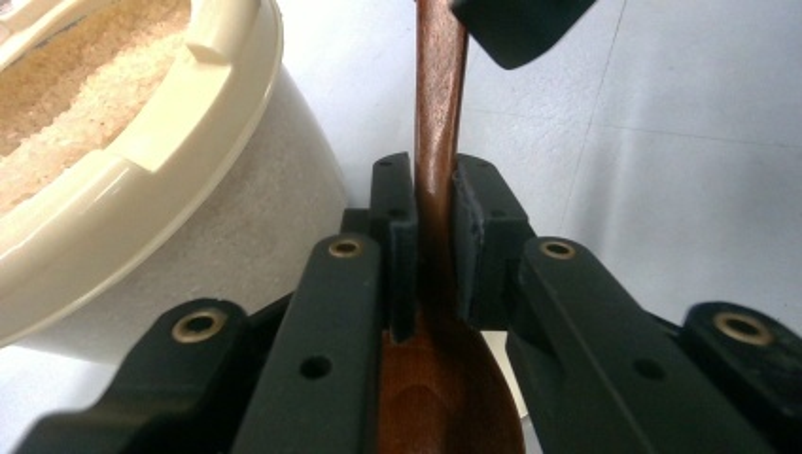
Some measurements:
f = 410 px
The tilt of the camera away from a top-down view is 33°.
